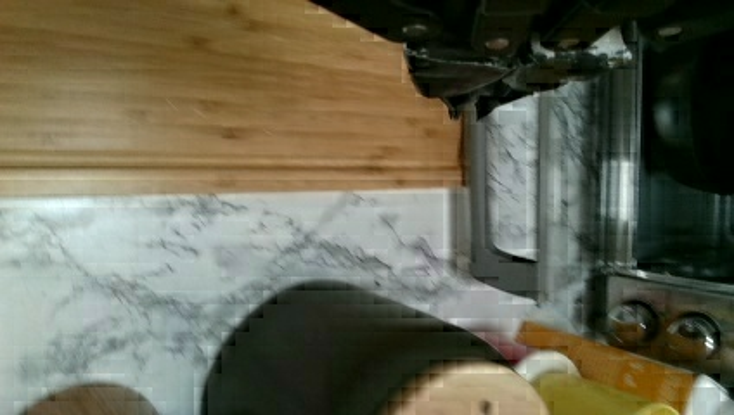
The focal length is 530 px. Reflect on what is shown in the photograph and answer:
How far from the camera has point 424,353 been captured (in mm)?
262

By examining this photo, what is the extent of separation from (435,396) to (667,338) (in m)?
0.33

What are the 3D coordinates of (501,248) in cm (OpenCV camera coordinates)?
(11.6, 4.2, 49.2)

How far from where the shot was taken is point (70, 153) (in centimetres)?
28.1

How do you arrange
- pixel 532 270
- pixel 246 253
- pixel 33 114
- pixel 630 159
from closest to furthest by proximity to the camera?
pixel 33 114 → pixel 246 253 → pixel 532 270 → pixel 630 159

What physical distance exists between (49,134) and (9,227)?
5.3cm

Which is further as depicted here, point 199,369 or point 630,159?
point 630,159

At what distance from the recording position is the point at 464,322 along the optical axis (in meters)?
0.47

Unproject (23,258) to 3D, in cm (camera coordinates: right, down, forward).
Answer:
(-18.5, 3.0, 28.2)

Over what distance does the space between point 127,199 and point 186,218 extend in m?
0.04

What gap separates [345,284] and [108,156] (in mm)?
179

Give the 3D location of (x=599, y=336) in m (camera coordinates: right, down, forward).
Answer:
(0.231, 0.138, 0.551)

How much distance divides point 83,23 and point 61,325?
0.16m

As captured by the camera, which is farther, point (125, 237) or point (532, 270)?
point (532, 270)

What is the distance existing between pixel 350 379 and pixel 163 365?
137mm

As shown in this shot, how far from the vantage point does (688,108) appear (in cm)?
47.5

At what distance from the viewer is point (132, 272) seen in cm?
31.4

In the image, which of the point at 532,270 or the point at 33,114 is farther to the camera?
the point at 532,270

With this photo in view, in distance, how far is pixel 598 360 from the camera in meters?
0.43

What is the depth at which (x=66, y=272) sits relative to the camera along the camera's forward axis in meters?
0.29

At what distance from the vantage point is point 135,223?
0.31 m

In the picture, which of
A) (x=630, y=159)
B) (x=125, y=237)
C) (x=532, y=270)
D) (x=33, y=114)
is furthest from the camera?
(x=630, y=159)

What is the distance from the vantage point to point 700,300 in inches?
18.34
